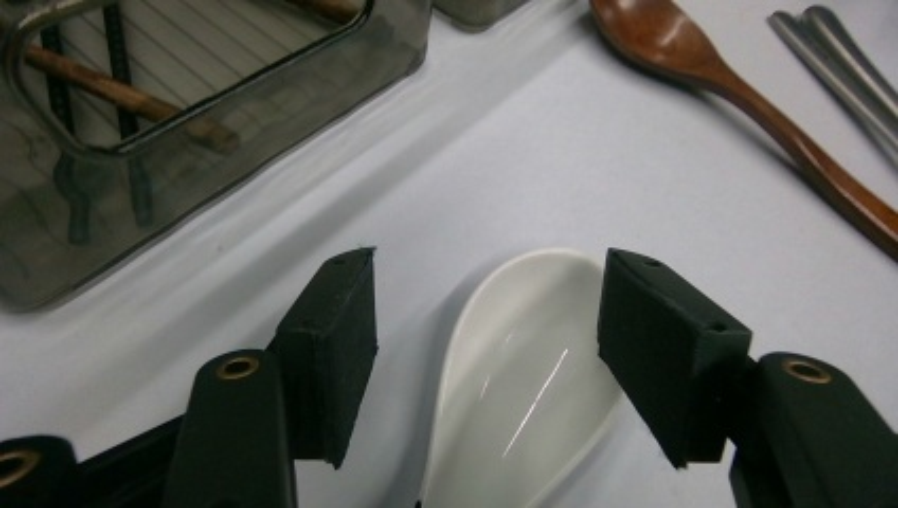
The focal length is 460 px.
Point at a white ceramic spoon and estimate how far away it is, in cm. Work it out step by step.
Pixel: (524, 371)
Endpoints: (443, 369), (619, 399)
Apparent size = √((619 - 443)² + (399 - 369)²) = 179 px
Actual size ≈ 4.0 cm
Depth = focal length · actual size / apparent size = 460 · 4.0 / 179 = 10.3 cm
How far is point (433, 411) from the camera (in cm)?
10.8
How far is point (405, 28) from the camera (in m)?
0.152
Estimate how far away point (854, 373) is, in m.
0.133
